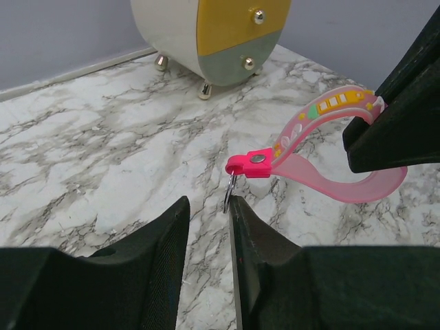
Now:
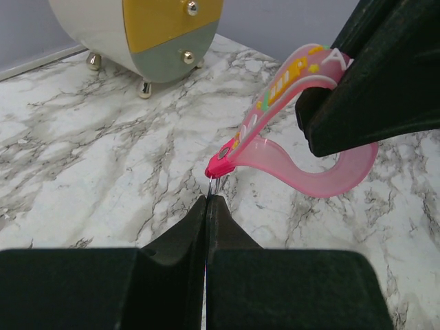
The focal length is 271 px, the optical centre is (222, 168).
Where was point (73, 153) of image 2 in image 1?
[137, 143]
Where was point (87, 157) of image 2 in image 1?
[148, 147]
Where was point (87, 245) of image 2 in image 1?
[142, 225]
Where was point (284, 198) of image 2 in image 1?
[334, 208]
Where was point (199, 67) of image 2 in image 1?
[256, 74]
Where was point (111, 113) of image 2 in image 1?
[172, 110]
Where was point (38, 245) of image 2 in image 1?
[101, 220]
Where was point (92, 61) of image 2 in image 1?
[160, 62]
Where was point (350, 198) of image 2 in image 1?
[405, 218]
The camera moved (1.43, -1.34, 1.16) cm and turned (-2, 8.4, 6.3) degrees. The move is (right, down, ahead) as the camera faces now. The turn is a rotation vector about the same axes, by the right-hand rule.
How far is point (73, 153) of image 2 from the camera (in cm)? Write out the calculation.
In image 1: (137, 143)
Lens distortion: small
Without the rotation = (137, 143) rotated by (2, -8.4, -6.3) degrees = (88, 144)
Parallax in x = 88 - 73 = 15 px
Pixels from centre = 88 - 222 = -134 px
Depth = (focal length * move right - pixels from centre * move ahead) / parallax = (271 * 1.43 - (-134) * 1.16) / 15 = (387.53 - (-155.44)) / 15 = 542.97 / 15 = 36.2 cm
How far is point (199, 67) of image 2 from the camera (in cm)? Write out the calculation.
In image 1: (256, 74)
Lens distortion: small
Without the rotation = (256, 74) rotated by (2, -8.4, -6.3) degrees = (205, 63)
Parallax in x = 205 - 199 = 6 px, too small to triangulate
Depth by eye ≈ 55.5 cm
